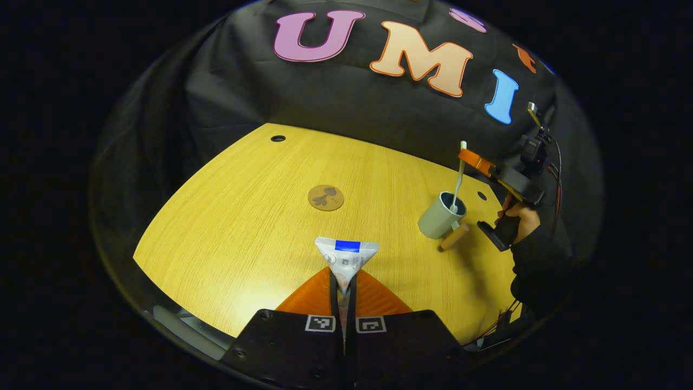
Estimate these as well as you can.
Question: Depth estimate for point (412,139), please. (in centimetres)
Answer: The camera is 61.5 cm from point (412,139).

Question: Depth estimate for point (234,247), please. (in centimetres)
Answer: The camera is 23.9 cm from point (234,247).

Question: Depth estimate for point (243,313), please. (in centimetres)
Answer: The camera is 16.1 cm from point (243,313).

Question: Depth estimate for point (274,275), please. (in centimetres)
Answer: The camera is 22.4 cm from point (274,275).

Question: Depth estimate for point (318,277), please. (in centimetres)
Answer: The camera is 11.6 cm from point (318,277).

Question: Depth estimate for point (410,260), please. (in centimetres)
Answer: The camera is 29.1 cm from point (410,260).

